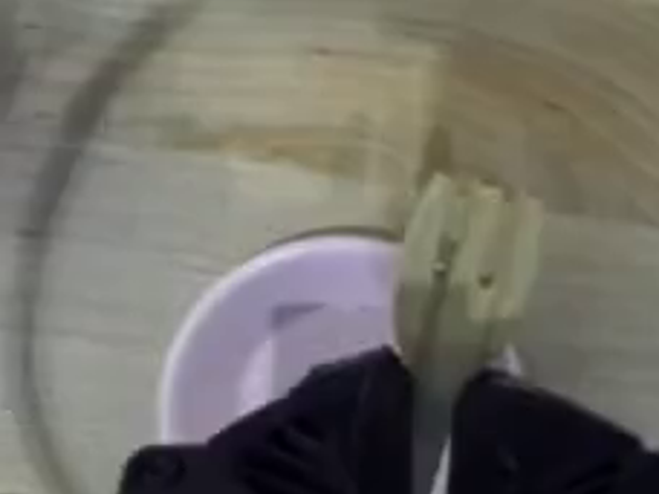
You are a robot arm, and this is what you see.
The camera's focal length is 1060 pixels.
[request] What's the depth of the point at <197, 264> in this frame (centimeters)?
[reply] 23.5
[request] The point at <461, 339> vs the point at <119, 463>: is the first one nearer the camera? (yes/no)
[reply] Yes
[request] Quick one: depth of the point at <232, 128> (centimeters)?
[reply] 23.1
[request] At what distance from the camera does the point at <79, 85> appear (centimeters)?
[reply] 23.1
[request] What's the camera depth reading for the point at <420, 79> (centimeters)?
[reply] 22.7
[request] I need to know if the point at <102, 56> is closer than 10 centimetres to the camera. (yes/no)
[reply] No
